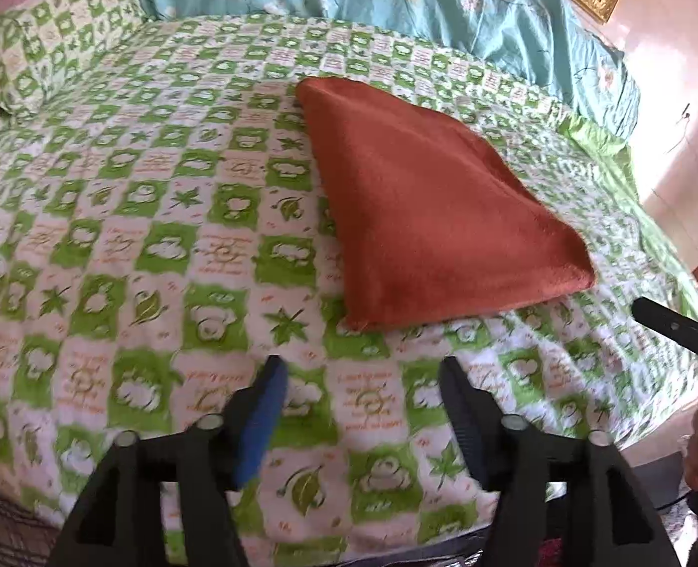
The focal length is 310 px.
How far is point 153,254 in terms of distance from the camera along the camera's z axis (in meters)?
0.171

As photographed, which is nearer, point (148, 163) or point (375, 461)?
point (375, 461)

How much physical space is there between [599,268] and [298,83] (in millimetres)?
419

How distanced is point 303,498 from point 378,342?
0.099 m

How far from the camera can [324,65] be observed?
0.388 meters

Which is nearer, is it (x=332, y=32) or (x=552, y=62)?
(x=332, y=32)

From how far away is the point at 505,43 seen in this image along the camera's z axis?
461mm

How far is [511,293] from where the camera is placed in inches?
7.90

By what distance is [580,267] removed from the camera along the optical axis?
231mm

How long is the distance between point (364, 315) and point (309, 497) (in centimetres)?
10.2

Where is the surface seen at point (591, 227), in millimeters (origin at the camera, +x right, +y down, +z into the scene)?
(349, -81, 341)

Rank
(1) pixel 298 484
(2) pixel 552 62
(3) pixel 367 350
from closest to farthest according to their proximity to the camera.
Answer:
(1) pixel 298 484 < (3) pixel 367 350 < (2) pixel 552 62

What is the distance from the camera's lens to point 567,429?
174 millimetres

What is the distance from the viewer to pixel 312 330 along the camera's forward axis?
175mm

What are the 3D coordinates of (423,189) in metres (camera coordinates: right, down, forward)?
(0.054, -0.069, 0.214)

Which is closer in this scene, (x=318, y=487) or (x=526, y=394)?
(x=318, y=487)

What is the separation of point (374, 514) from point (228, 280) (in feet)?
0.506

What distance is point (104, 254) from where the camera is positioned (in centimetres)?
15.9

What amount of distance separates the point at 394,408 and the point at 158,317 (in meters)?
0.140

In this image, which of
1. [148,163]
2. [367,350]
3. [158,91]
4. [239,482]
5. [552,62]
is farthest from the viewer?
[552,62]

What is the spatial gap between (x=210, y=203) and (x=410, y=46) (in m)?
0.503

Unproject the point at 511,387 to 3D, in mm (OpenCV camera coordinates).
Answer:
(112, 73, 185)

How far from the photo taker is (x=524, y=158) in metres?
0.418
